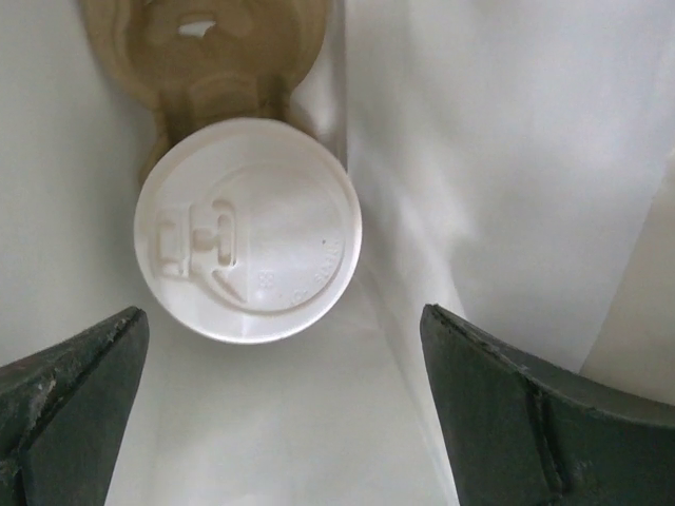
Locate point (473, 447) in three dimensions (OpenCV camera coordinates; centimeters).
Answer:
(3.3, 4.8, 11.6)

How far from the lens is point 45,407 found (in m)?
0.083

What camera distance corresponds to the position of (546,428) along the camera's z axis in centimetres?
8.4

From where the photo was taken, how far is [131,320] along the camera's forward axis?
0.130 meters

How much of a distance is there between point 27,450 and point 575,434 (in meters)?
0.095

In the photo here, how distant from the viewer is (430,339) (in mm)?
149

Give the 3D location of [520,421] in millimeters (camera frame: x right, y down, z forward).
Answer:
(36, 33, 93)

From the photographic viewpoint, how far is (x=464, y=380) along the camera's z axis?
122mm

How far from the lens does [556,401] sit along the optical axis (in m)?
0.082

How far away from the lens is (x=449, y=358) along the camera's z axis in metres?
0.133

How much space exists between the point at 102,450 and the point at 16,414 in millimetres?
41

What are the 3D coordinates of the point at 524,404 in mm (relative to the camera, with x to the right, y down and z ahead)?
(36, 29, 91)

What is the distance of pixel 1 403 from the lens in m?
0.071

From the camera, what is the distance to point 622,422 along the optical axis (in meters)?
0.066

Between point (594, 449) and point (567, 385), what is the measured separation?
20 millimetres

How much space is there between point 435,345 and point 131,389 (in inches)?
3.66

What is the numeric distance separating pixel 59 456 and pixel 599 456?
0.324 ft
